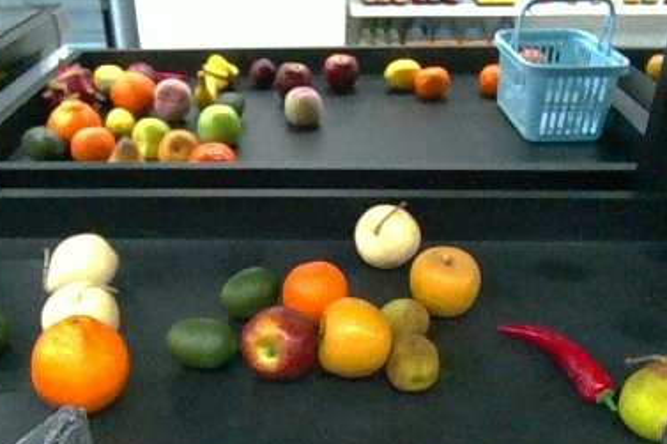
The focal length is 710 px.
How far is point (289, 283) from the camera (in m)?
0.83
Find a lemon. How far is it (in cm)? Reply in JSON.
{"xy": [402, 73], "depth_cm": 168.4}
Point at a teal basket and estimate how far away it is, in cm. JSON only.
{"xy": [554, 99], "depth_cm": 138.1}
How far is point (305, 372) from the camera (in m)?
0.75
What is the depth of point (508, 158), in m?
1.34
